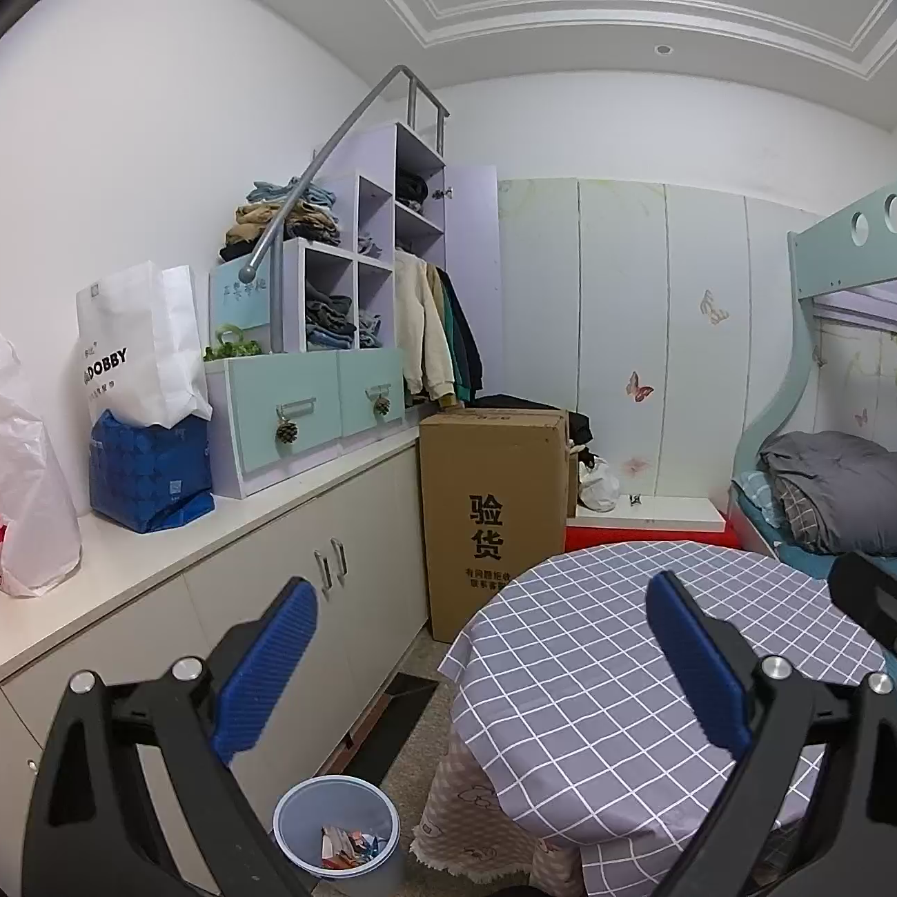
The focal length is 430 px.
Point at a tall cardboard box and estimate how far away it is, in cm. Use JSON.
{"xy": [493, 468], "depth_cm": 127.9}
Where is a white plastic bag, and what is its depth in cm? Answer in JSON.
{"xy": [136, 319], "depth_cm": 55.6}
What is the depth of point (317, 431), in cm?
101.9
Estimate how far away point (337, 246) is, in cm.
110.8
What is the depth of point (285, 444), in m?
0.906
